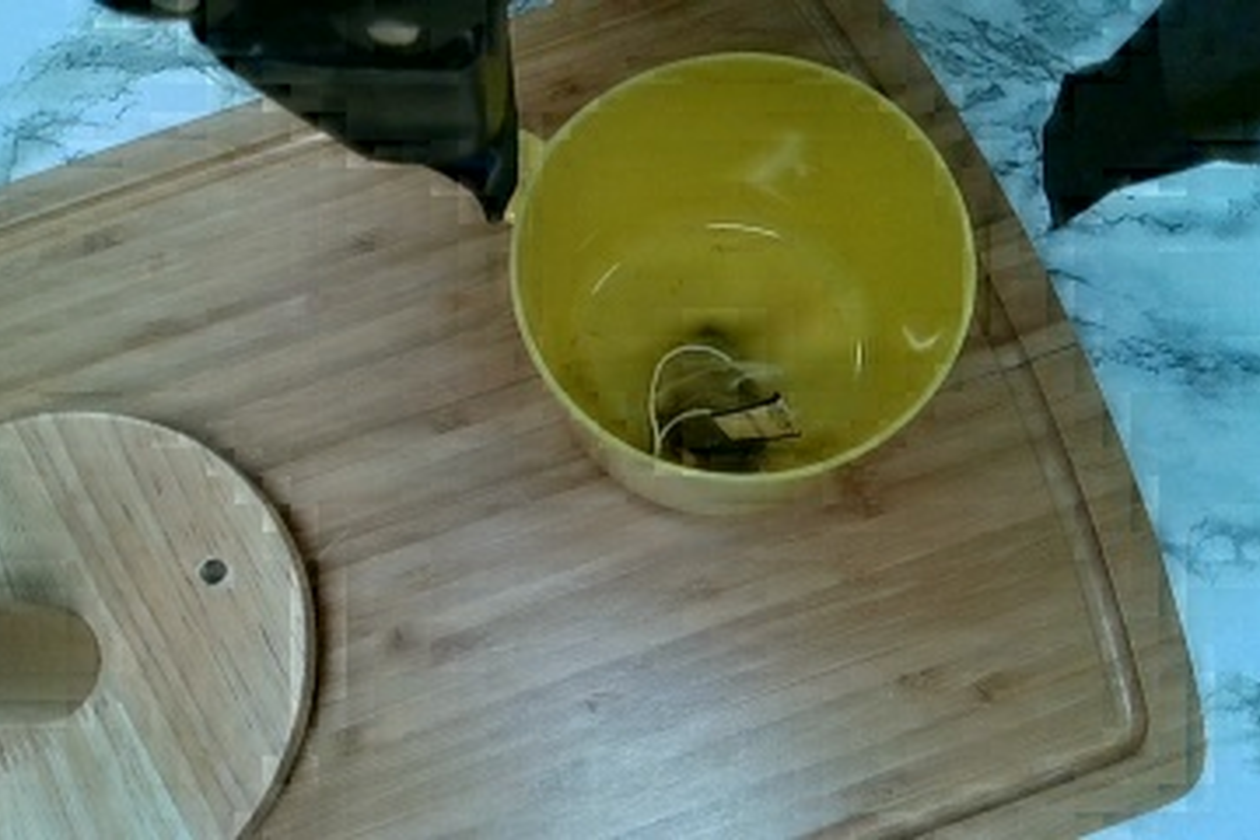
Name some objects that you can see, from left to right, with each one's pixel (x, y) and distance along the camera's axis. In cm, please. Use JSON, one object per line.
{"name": "tea bag", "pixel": [715, 411], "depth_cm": 30.9}
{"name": "yellow plastic cup", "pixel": [785, 208], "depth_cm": 31.0}

